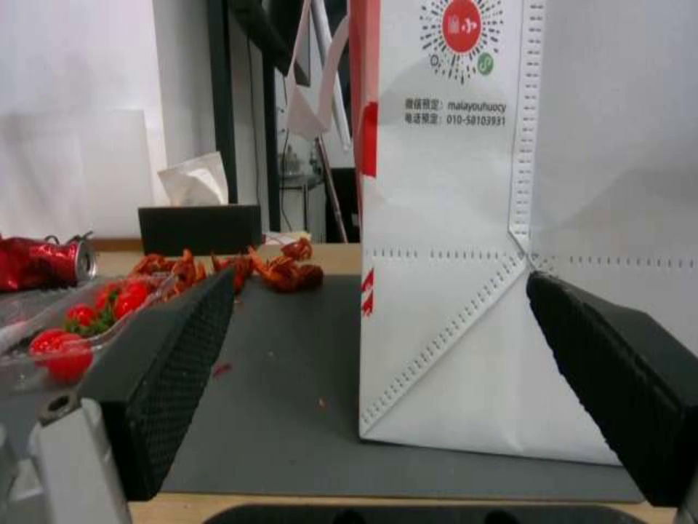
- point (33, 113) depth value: 81.1 cm.
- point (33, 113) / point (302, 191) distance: 123.8 cm.
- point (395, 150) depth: 20.8 cm.
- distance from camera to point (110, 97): 79.9 cm.
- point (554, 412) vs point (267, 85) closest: Point (554, 412).
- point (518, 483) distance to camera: 21.2 cm.
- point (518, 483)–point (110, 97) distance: 95.5 cm.
